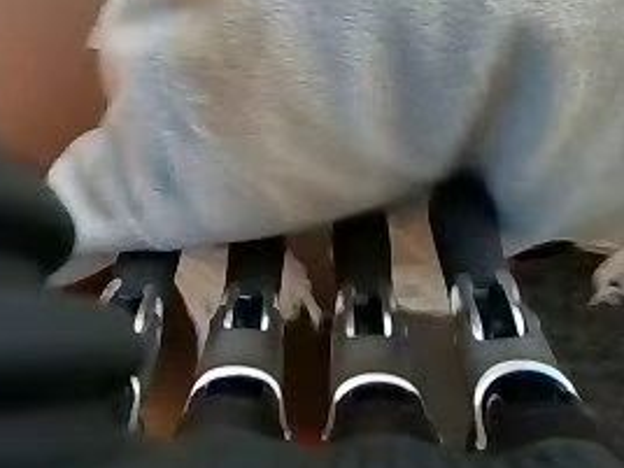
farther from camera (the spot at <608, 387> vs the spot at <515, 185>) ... The spot at <608, 387>
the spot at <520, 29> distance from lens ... 10.9 centimeters
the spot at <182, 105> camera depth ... 11.7 centimeters
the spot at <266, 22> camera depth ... 10.8 centimeters
